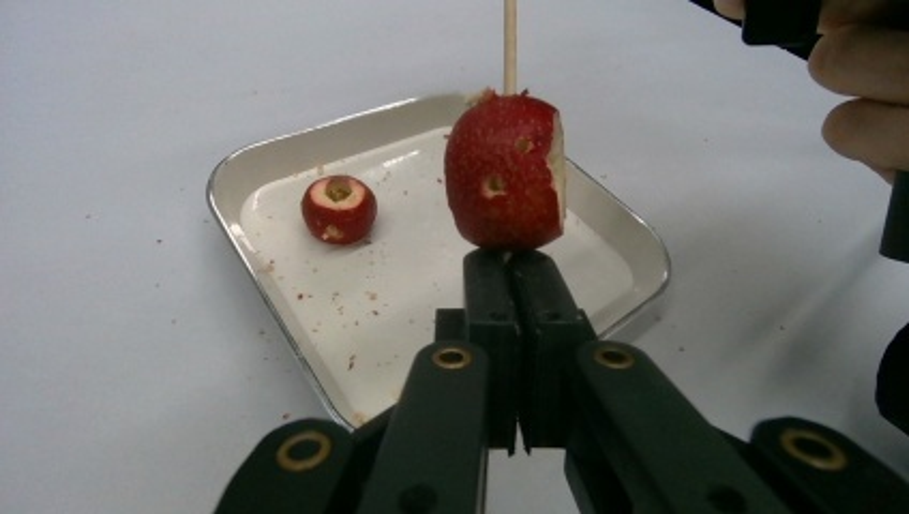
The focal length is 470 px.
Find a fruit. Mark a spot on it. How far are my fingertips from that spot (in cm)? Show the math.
Where the fingertips would meet: at (494, 288), depth ≈ 11.4 cm
Fruit: at (502, 150), depth ≈ 8.2 cm
Ahead = object depth − fingertip depth = 8.2 − 11.4 = -3.2 cm
Right of the fingertips ≈ -0.1 cm
Down from the fingertips ≈ -2.6 cm
Total distance = √(ahead² + right² + down²) = √((-3.2)² + (-0.1)² + (-2.6)²) = 4.1 cm
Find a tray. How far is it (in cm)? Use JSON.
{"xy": [354, 296], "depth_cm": 17.6}
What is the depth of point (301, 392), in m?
0.15
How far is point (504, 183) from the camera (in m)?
0.08
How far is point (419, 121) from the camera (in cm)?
24.2
